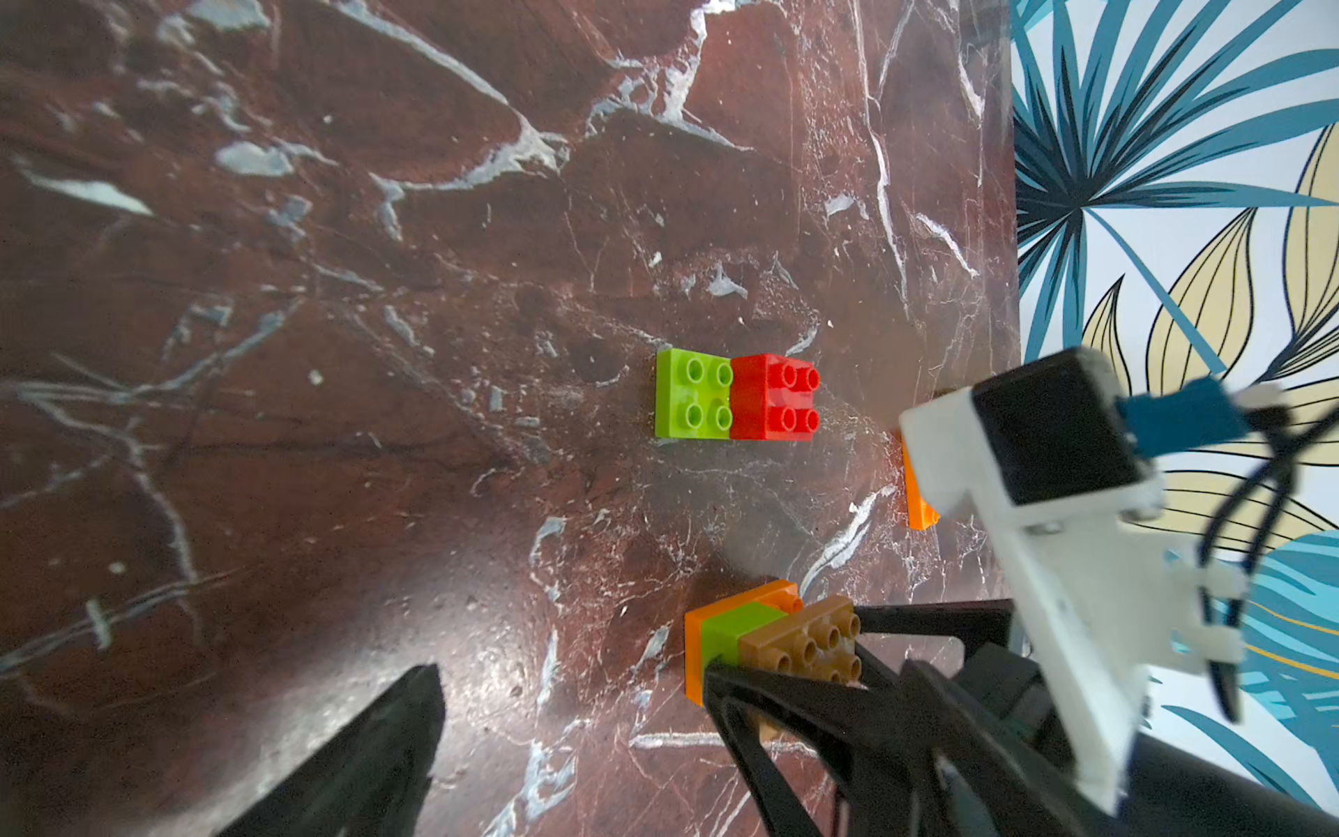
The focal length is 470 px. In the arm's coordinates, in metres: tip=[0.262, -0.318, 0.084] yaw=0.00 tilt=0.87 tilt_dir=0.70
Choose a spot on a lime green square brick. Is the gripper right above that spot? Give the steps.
Lime green square brick: pixel (694, 376)
Spot straight below the gripper: (520, 597)
Gap right in the picture: about 0.063 m
Gap up in the picture: about 0.069 m
Picture right, in the arm's axes = (cos(yaw), sin(yaw)) = (cos(0.00), sin(0.00)) = (1.000, 0.000)
Picture up, in the arm's axes = (-sin(yaw), cos(yaw)) = (0.000, 1.000)
Move = gap right * picture right + gap up * picture up = 0.063 * (1.000, 0.000) + 0.069 * (0.000, 1.000) = (0.063, 0.069) m
New position = tip + move = (0.262, -0.318) + (0.063, 0.069) = (0.325, -0.249) m
Distance to move = sqrt(0.063^2 + 0.069^2) = 0.093 m
Lined up (within 0.02 m)? 0.093 >= 0.02, so no
